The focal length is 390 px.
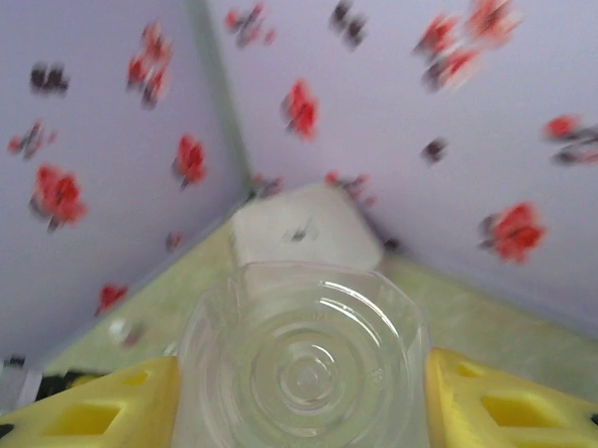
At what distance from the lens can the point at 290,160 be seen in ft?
2.79

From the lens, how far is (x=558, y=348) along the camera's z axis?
22.62 inches

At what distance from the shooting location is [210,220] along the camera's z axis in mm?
964

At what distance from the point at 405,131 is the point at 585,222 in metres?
0.28

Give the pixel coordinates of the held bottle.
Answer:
(306,370)

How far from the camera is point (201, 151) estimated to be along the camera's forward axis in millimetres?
872

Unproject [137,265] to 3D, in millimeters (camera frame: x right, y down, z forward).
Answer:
(-351, 91, 847)

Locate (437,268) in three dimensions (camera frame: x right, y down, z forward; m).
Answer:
(0.256, 0.083, 0.729)

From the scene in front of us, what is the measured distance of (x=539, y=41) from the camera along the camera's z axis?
1.464 ft

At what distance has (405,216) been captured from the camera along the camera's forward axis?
0.73 metres

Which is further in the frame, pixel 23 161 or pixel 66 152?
pixel 66 152

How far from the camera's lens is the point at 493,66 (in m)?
0.49

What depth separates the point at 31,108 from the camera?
1.964ft

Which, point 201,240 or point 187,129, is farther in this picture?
point 201,240

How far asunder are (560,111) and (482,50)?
11.9 centimetres

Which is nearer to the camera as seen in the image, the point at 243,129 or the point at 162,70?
the point at 162,70

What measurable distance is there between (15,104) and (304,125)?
475 mm

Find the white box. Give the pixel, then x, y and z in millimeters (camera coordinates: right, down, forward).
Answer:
(306,228), at (13, 8, 711)

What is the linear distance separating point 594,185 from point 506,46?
206 mm
